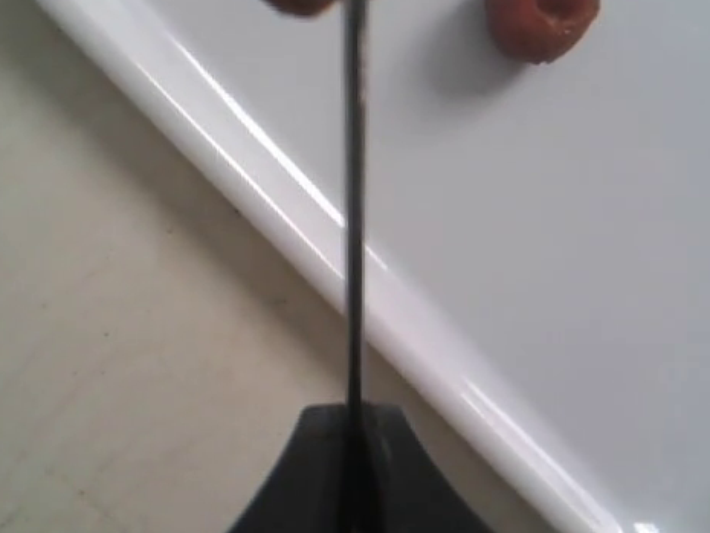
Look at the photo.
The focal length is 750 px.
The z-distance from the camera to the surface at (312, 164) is 18 cm.
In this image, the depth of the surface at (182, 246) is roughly 18 cm.
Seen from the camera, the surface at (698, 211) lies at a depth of 21 cm.
